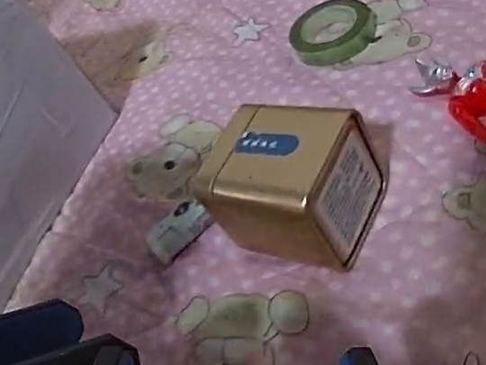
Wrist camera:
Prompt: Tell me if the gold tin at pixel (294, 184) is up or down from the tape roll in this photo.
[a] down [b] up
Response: [a]

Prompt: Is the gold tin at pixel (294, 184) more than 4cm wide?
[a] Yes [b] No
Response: [a]

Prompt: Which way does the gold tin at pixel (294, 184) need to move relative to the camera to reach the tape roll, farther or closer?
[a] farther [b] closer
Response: [a]

